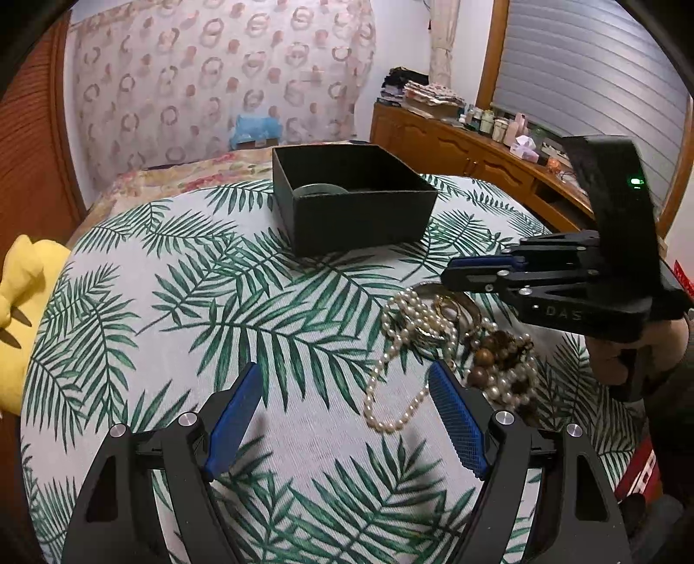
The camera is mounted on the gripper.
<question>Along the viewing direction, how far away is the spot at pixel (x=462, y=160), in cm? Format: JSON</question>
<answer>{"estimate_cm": 130.2}</answer>
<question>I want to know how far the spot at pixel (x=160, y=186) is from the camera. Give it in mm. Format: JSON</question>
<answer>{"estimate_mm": 908}</answer>
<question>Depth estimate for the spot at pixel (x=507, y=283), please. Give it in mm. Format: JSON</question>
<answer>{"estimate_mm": 142}</answer>
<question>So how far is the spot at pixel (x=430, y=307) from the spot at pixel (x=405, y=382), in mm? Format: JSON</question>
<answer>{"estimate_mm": 65}</answer>
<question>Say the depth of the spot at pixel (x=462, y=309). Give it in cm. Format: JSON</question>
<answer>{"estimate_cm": 19.7}</answer>
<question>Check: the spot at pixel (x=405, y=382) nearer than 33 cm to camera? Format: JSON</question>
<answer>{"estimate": true}</answer>
